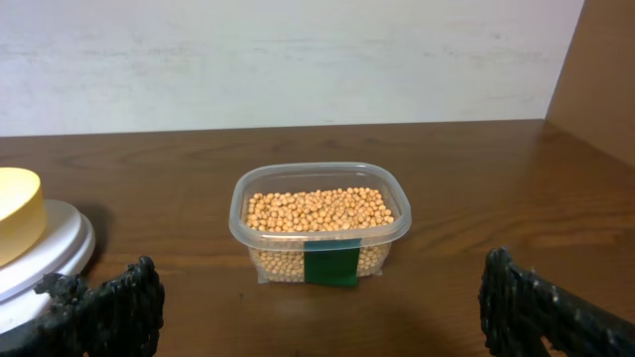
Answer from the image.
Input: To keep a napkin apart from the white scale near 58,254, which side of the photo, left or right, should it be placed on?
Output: Right.
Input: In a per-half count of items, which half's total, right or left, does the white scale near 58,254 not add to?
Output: Right.
